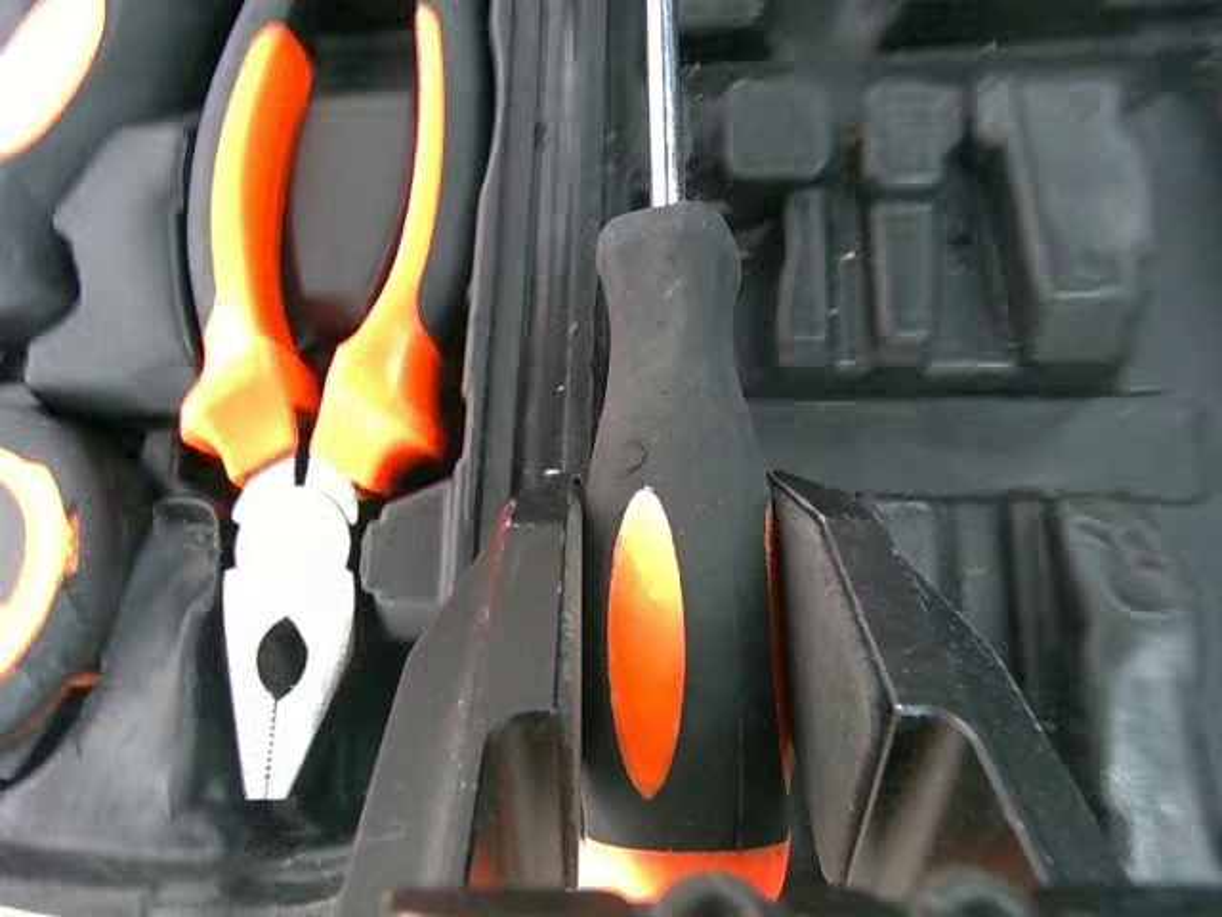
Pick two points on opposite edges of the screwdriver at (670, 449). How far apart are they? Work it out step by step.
True size ≈ 1.8 cm
Opposite edges: (594, 449), (758, 449)
Apparent size = 758 - 594 = 164 px
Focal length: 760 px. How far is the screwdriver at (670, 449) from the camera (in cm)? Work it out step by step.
Distance from the camera = focal length * true size / apparent size = 760 * 1.8 / 164 = 8.3 cm
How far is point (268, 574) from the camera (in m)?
0.12
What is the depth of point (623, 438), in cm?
8.3
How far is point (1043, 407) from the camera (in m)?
0.12
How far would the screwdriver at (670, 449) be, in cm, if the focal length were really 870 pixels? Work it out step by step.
Distance from the camera = focal length * true size / apparent size = 870 * 1.8 / 164 = 9.5 cm
